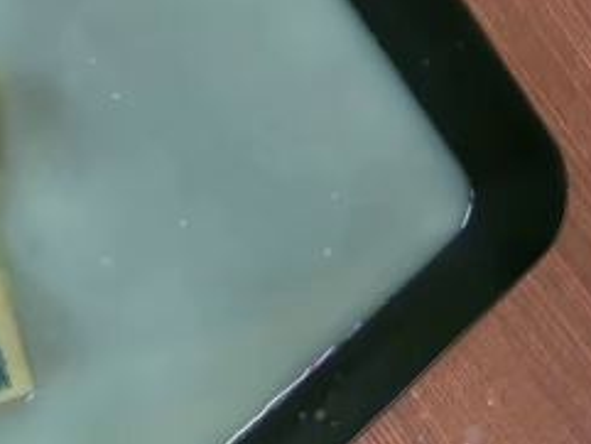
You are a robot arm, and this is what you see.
**Please estimate how far the spot at pixel 104,40 lies from the dark tray at 503,165. Give it in cm.**
Approx. 13.0 cm

**Measure how far the spot at pixel 459,352 and the spot at pixel 219,332 are from each other. Give it in cm.**
Approx. 8.8 cm

**What is the depth value of the dark tray at 503,165 in cm?**
Approx. 25.9 cm

**What's the camera's distance to the spot at pixel 104,40 in cm?**
Approx. 23.2 cm

**If I drew a straight line from the spot at pixel 109,248 to the spot at pixel 126,283, how long would it be in cm?**
Approx. 1.1 cm

**What is the distance between the camera and the spot at pixel 109,248 in cm?**
Approx. 23.0 cm

**How much distance separates the camera from the spot at pixel 288,437 in cm?**
Approx. 23.5 cm

